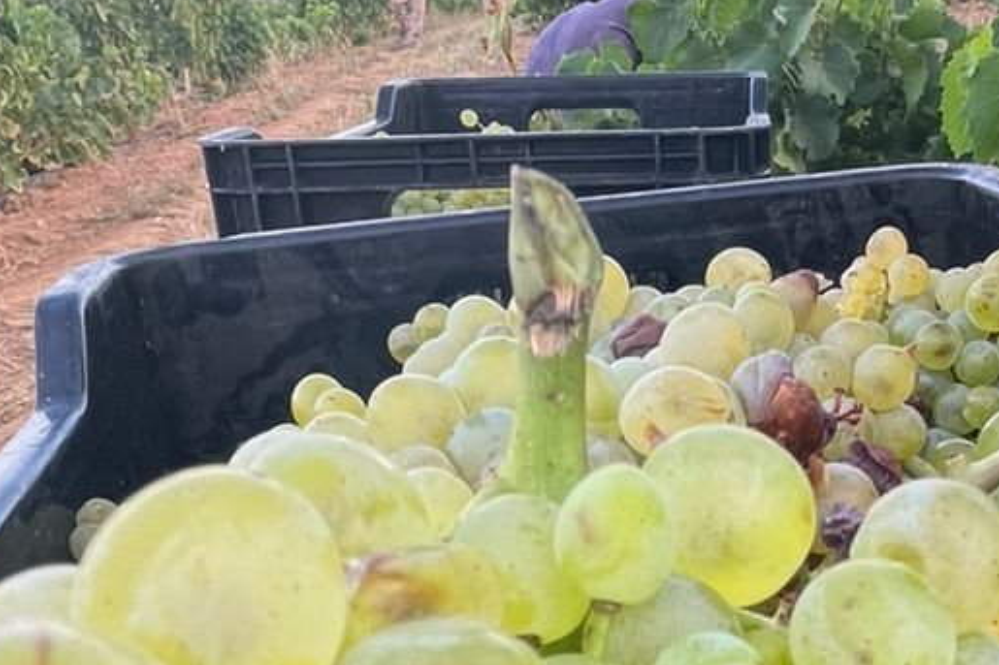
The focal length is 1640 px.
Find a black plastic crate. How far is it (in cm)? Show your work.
Pixel: (483, 156)
Edge pixels: (210, 181), (763, 113)
Apparent span = √((763 − 210)² + (181 − 113)²) = 557 px
Real span ≈ 38.0 cm
Distance from the camera = focal length × real span ÷ apparent span = 1640 × 38.0 ÷ 557 = 111.9 cm
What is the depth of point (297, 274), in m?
0.798
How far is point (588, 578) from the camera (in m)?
0.397
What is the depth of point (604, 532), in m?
0.393
